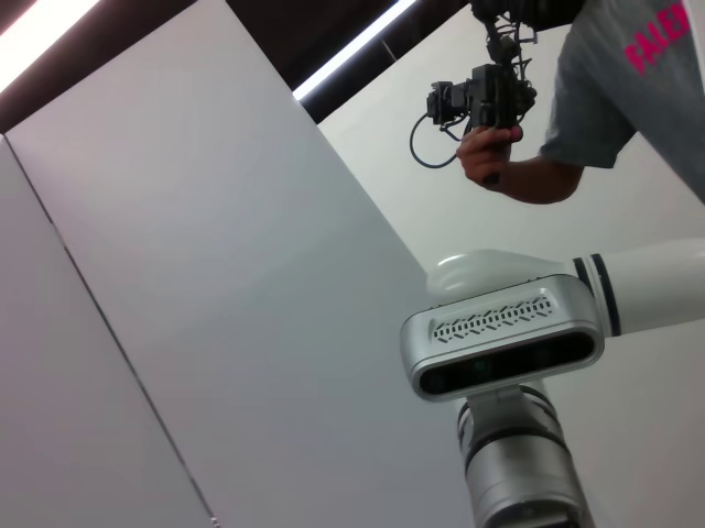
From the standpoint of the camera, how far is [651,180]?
2642mm

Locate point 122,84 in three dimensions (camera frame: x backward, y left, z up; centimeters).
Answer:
(-104.2, 34.2, 28.3)

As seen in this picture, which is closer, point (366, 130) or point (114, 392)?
point (114, 392)

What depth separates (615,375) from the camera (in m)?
2.486

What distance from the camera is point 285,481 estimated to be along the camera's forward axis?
83.9 cm

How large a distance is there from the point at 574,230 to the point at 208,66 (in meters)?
1.990

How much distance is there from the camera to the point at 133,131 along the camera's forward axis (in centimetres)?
101.5

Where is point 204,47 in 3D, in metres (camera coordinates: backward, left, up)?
(-1.033, 0.215, 0.337)

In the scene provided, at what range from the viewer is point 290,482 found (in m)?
0.837

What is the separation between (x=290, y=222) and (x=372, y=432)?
306 mm

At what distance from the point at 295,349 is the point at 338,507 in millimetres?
203

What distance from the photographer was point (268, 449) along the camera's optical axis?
2.800 feet

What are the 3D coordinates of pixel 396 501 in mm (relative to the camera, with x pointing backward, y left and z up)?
(-810, -61, -281)

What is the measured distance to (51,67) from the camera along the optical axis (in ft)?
10.306

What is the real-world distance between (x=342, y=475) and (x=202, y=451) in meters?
0.185

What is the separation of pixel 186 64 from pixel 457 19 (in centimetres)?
241.1

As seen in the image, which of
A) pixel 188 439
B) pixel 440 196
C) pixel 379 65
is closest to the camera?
pixel 188 439

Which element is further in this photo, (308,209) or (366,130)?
(366,130)

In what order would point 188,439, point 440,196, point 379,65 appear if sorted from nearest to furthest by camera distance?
point 188,439 < point 440,196 < point 379,65

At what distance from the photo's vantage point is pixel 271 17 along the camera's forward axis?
147.35 inches

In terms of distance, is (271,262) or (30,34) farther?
(30,34)

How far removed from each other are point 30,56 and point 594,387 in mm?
2704

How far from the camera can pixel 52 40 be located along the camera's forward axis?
9.723ft
